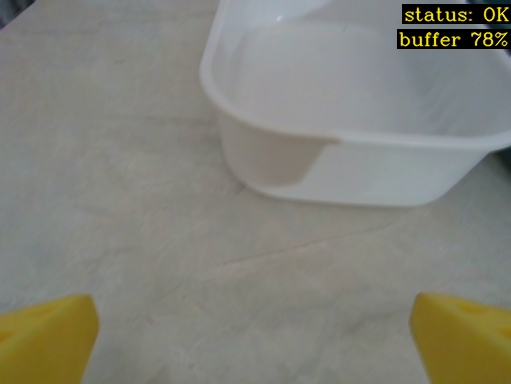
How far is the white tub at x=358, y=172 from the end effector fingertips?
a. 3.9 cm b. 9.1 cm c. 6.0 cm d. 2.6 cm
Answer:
b
